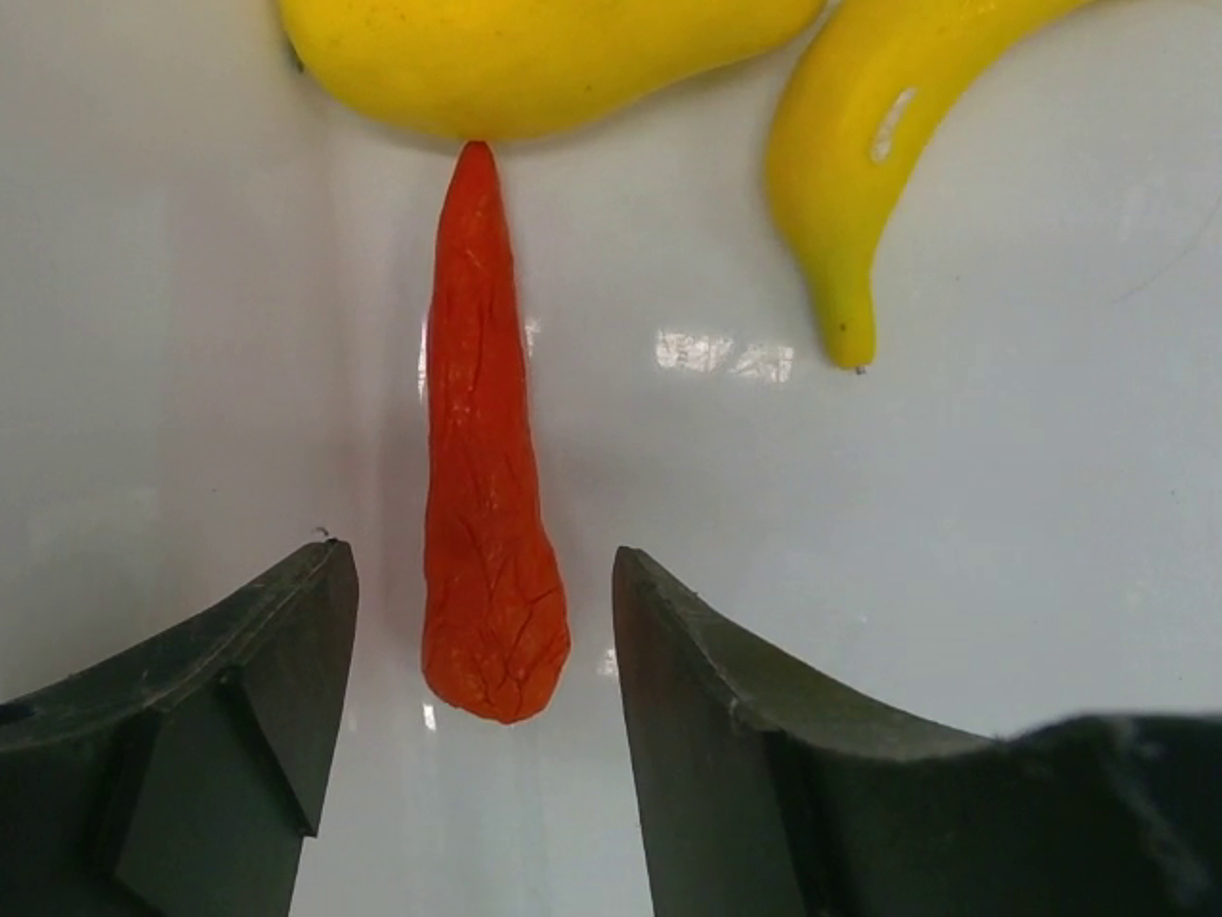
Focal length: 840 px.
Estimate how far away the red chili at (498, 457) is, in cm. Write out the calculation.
True size ≈ 12.6 cm
Opposite edges: (495, 719), (502, 203)
Apparent size = √((502 - 495)² + (719 - 203)²) = 516 px
Depth = focal length × true size / apparent size = 840 × 12.6 / 516 = 20.5 cm
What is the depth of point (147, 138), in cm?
13.9
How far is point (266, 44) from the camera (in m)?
0.181
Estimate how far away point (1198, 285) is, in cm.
19.7
